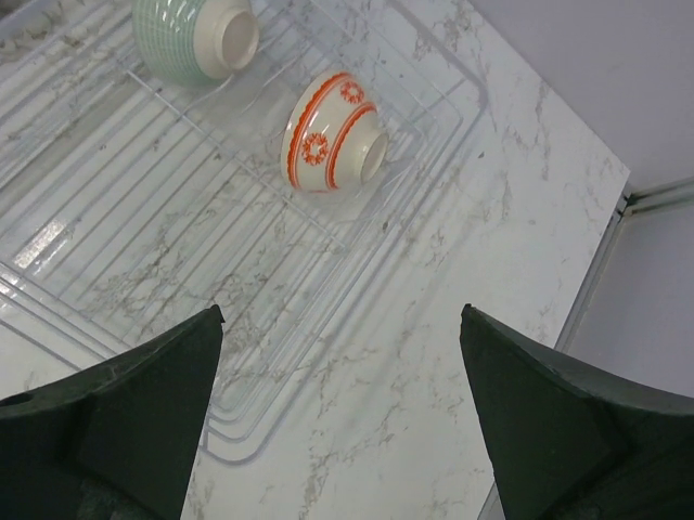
Along the camera's viewing axis, pixel (369, 109) is 35.2 cm out.
Between pixel (605, 280) and pixel (174, 43), the greater distance from the camera belongs to pixel (605, 280).
Along the camera's viewing axis, pixel (472, 67) is 55.7 cm out.
Pixel (442, 36) has a depth from the camera of 54.7 cm.
From the lens, pixel (28, 199) is about 35.9 cm away.
